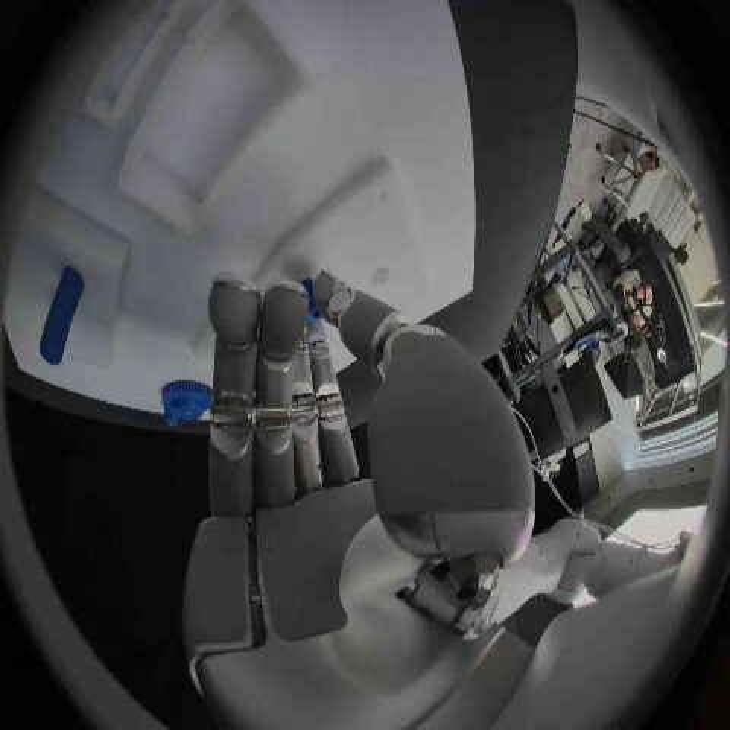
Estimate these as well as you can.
farther from lens, the point at column 364, row 394 or the board at column 228, row 169 = The point at column 364, row 394
estimated depth of the point at column 475, row 341 = 35.5 cm
camera range to the point at column 201, row 329 = 12.9 cm
the point at column 390, row 289 distance to camera = 16.4 cm
